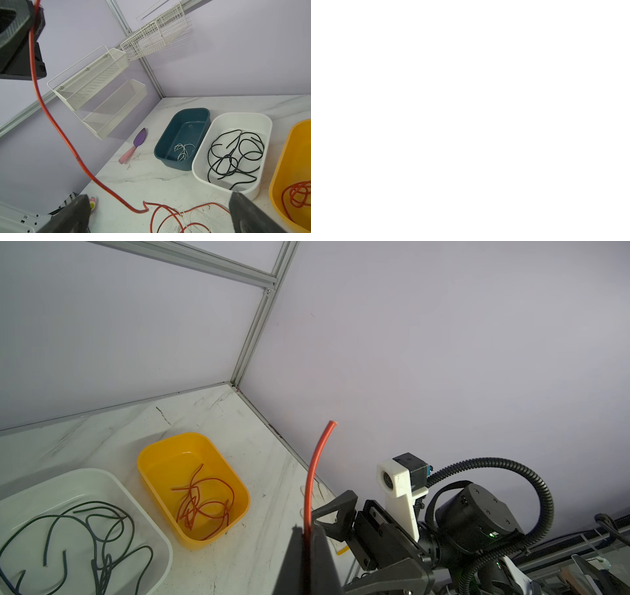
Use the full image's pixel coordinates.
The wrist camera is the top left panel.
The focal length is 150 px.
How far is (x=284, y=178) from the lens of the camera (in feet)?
1.045

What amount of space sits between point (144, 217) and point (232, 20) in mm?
654

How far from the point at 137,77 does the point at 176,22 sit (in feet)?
1.276

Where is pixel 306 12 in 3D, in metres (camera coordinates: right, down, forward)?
(0.389, -0.250, 0.374)

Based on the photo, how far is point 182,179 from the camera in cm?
48.0

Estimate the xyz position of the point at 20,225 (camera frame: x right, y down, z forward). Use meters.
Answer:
(-0.329, 0.249, 0.368)

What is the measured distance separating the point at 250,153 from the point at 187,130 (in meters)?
0.254

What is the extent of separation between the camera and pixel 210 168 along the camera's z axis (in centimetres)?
44.5

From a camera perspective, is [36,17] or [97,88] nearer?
[36,17]

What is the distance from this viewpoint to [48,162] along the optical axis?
26.45 inches

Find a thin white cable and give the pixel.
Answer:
(188, 228)

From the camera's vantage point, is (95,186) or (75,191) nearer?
(95,186)

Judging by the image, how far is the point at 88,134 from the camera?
0.764 meters

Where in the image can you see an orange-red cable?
[58, 125]

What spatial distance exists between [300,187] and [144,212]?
0.388 meters

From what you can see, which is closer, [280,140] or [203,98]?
[280,140]

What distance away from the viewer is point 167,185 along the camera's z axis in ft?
1.608

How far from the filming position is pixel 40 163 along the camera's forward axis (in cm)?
65.4

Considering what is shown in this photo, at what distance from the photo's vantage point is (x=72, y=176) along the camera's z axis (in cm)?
74.0

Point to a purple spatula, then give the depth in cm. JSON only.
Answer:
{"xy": [135, 145], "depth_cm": 74.5}
